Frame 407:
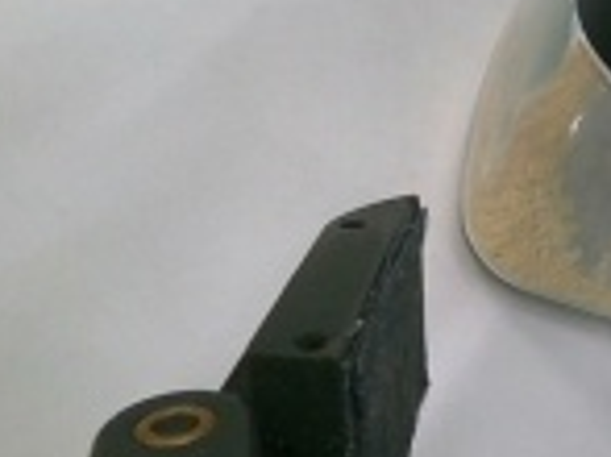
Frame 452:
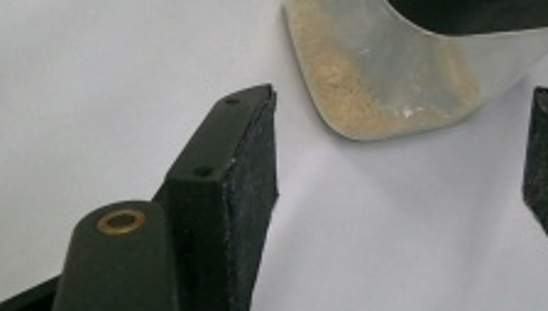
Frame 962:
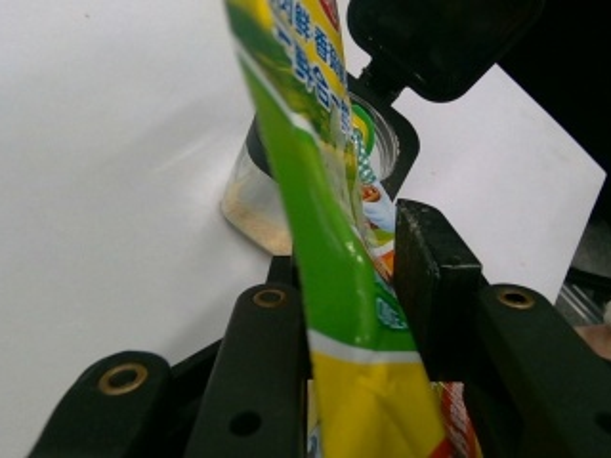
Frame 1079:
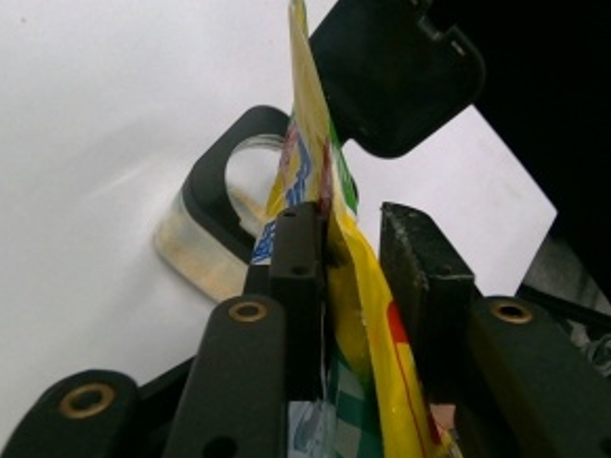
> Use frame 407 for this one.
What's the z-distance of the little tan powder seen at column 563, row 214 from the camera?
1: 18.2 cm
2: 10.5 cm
1
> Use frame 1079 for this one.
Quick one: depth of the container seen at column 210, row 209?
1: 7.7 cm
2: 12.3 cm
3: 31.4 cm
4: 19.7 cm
4
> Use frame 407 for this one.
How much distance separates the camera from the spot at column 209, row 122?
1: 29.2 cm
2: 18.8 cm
2
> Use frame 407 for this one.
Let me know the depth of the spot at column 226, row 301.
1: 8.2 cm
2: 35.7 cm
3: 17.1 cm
3
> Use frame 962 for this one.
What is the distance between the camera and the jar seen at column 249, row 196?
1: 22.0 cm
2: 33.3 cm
1
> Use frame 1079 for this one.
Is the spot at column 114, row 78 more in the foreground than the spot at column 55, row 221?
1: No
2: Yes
1
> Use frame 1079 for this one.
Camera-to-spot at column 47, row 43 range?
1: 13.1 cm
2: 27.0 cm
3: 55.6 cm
2
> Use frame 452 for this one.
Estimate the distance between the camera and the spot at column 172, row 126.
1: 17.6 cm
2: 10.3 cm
1
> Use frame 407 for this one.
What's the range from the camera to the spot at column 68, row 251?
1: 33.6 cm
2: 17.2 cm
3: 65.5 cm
2
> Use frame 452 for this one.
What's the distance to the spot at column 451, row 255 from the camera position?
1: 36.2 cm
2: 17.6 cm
2
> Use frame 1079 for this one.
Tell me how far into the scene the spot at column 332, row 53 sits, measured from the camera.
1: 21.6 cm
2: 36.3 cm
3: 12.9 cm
1
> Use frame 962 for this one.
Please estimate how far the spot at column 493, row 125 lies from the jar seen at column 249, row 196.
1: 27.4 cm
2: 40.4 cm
1
